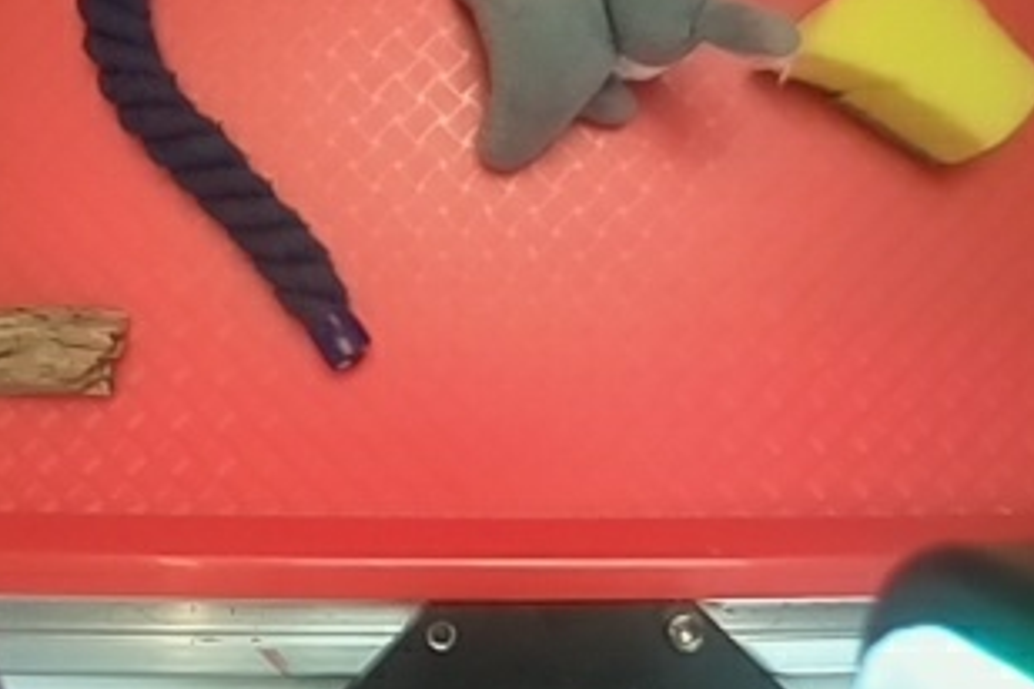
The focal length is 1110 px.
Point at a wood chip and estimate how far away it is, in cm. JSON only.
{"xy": [1, 352], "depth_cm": 26.4}
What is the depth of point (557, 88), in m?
0.257
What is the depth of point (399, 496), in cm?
27.8
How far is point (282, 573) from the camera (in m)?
0.266
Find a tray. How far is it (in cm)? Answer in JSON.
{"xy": [854, 339], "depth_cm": 28.1}
